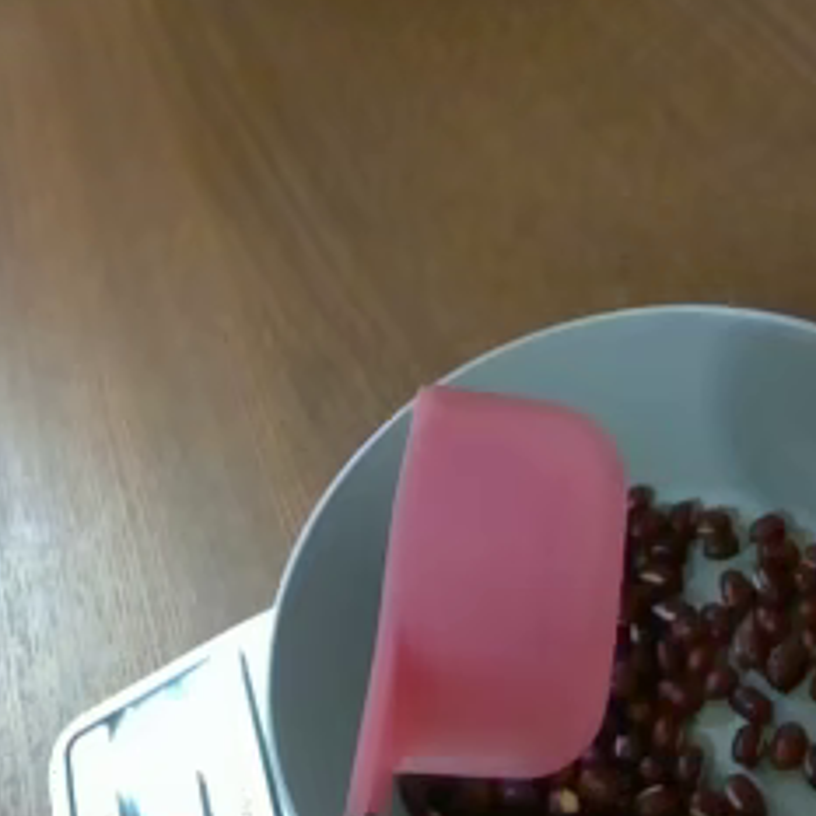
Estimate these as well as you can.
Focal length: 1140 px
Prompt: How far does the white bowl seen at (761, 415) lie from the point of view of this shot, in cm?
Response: 20.8 centimeters

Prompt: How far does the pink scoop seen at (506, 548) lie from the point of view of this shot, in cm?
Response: 11.3 centimeters

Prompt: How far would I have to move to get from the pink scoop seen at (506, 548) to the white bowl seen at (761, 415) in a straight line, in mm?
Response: 112 millimeters

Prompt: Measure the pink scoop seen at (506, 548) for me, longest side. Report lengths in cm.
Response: 3.9 centimeters

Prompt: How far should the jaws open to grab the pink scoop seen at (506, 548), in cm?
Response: 2.3 centimeters

